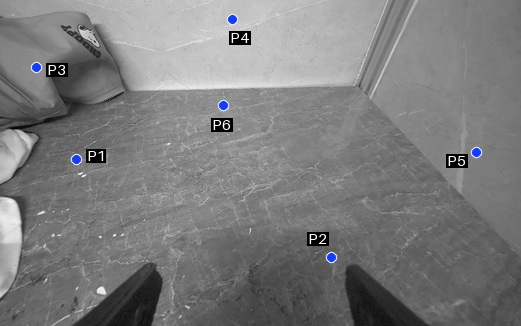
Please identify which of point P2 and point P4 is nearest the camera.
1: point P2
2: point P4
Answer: 1
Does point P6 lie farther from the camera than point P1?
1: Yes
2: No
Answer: 1
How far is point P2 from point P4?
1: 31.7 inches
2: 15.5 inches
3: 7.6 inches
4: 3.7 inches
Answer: 2
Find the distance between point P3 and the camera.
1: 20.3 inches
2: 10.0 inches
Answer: 2
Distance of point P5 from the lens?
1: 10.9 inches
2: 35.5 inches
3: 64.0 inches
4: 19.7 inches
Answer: 1
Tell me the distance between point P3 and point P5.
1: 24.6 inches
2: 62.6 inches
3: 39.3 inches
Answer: 1
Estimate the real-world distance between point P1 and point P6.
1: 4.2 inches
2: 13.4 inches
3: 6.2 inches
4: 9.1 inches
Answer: 4
